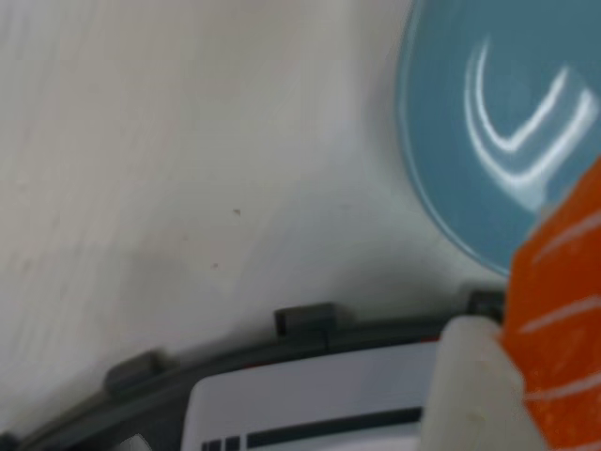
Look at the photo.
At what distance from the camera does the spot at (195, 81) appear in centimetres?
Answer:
About 18.2 centimetres.
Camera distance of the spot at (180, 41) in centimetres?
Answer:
About 17.5 centimetres.
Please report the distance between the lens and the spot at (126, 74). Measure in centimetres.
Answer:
About 17.6 centimetres.
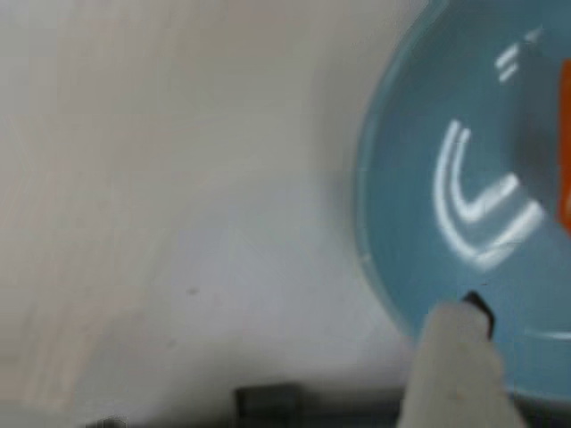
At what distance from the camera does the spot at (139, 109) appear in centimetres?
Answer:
About 29.1 centimetres.
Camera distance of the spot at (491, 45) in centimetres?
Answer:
About 27.8 centimetres.
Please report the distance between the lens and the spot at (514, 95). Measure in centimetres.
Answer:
About 29.2 centimetres.
